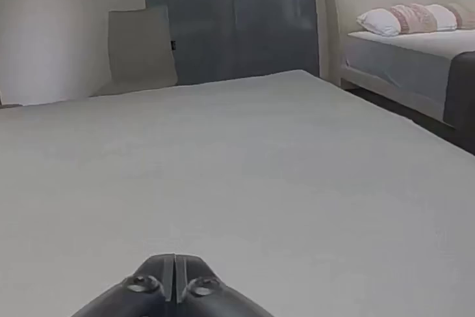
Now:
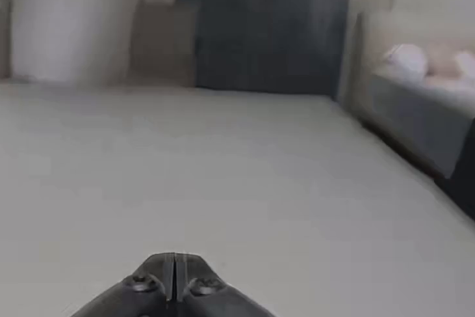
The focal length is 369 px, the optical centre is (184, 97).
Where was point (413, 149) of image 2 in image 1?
[401, 104]
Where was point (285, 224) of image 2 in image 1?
[274, 175]
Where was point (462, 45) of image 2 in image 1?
out of view
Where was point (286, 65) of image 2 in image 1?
[265, 51]
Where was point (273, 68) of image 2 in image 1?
[253, 56]
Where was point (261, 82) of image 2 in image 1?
[244, 72]
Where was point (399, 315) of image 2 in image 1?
[391, 228]
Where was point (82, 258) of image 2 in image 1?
[95, 233]
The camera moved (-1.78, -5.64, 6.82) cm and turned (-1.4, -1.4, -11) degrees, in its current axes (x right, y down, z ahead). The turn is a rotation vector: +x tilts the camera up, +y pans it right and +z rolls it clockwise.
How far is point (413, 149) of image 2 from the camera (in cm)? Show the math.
Same point in image 1: (401, 104)
Lens distortion: too large to triangulate
Estimated depth ≈ 197.5 cm
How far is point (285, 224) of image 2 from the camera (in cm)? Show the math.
Same point in image 1: (274, 175)
Lens distortion: too large to triangulate
Estimated depth ≈ 58.3 cm
